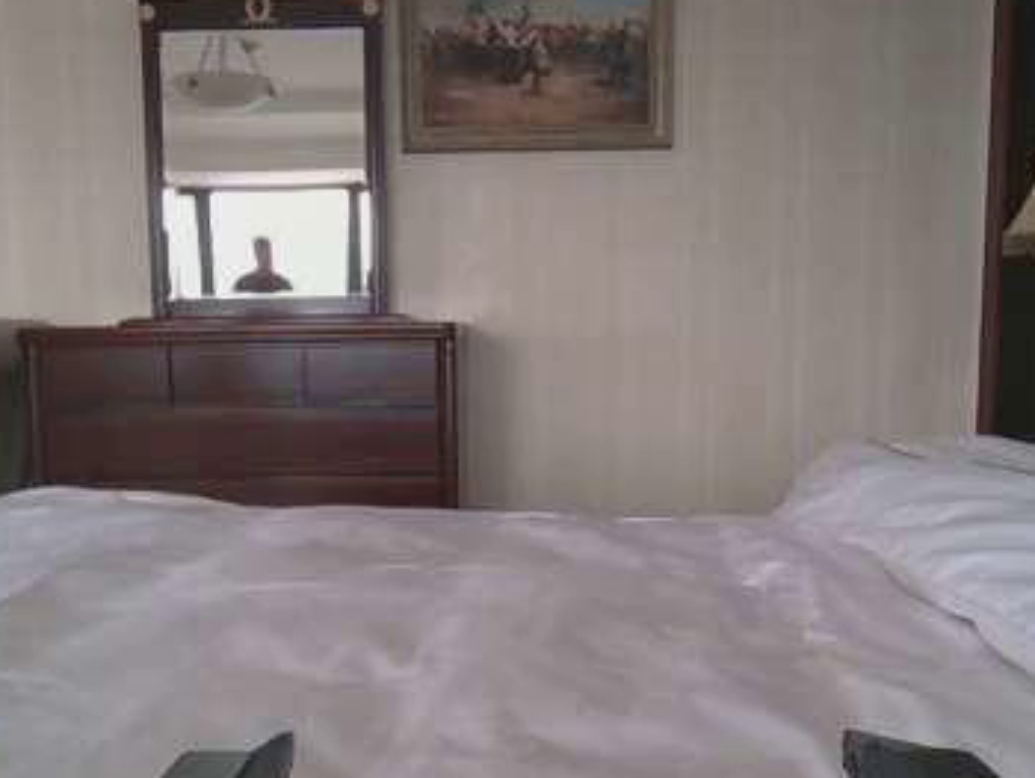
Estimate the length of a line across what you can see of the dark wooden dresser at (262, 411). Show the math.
True size ≈ 112.9 cm
Edge pixels: (31, 411), (453, 411)
Size in the image = 453 - 31 = 422 px
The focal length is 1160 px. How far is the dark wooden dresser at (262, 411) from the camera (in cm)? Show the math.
Depth = focal length · true size / size in the image = 1160 · 112.9 / 422 = 310.3 cm
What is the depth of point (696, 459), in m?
3.563
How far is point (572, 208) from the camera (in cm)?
347.1
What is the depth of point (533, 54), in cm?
340.3
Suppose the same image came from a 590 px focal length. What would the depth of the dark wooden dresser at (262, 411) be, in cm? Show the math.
Depth = focal length · true size / size in the image = 590 · 112.9 / 422 = 157.8 cm
